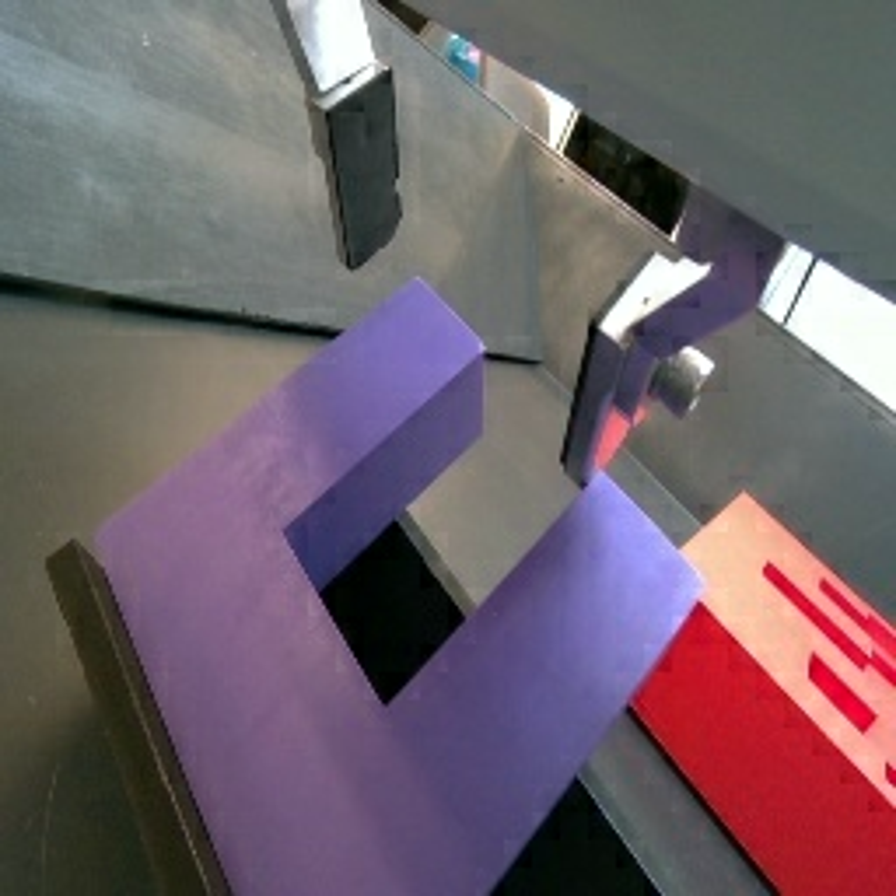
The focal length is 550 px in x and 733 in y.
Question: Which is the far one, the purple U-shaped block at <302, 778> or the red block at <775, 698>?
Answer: red block

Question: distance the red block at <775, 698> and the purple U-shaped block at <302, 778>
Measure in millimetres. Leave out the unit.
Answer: 192

